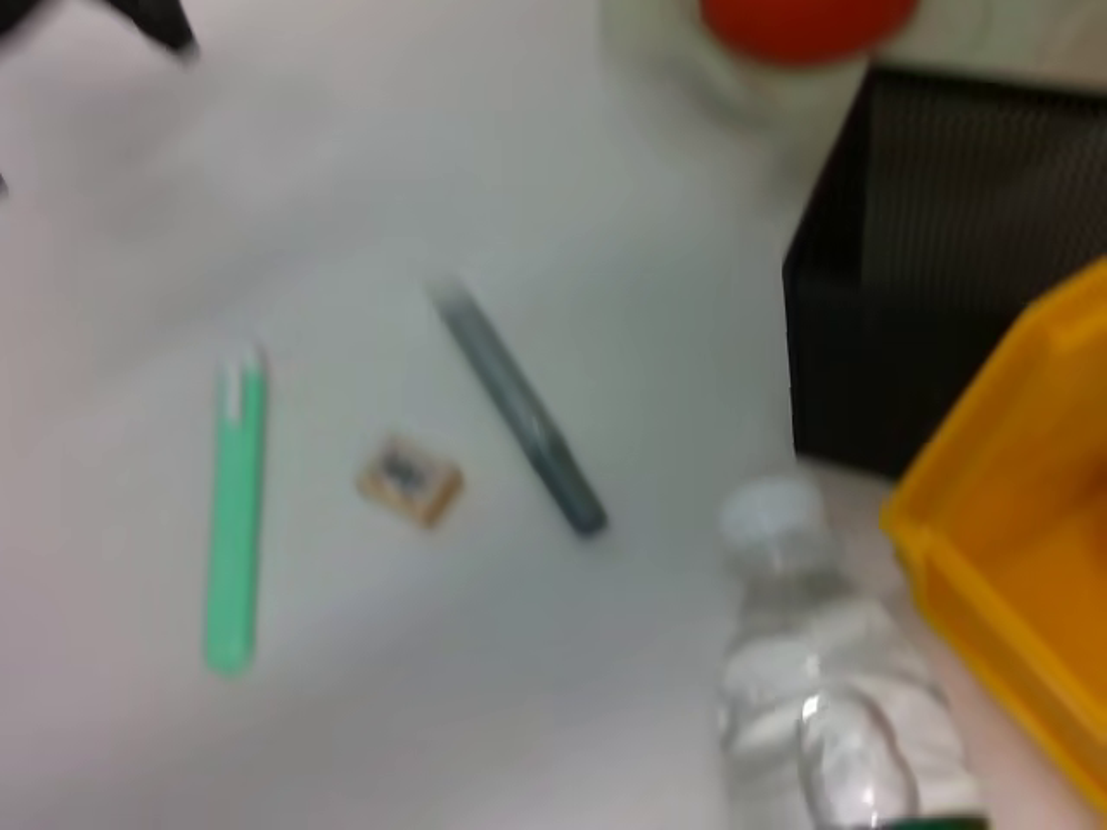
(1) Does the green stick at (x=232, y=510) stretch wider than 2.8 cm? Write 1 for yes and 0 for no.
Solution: 0
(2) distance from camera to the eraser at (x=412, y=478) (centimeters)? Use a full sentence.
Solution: The depth of the eraser at (x=412, y=478) is 35.4 cm.
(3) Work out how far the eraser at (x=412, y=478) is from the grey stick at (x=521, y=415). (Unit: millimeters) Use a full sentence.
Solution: As the crow flies, the eraser at (x=412, y=478) to the grey stick at (x=521, y=415) is 42 mm.
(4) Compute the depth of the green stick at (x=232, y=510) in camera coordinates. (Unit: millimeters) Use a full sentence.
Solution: The green stick at (x=232, y=510) lies at roughly 368 mm from the camera.
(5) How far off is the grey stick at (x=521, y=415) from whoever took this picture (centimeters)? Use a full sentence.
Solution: The grey stick at (x=521, y=415) lies at roughly 35.7 cm from the camera.
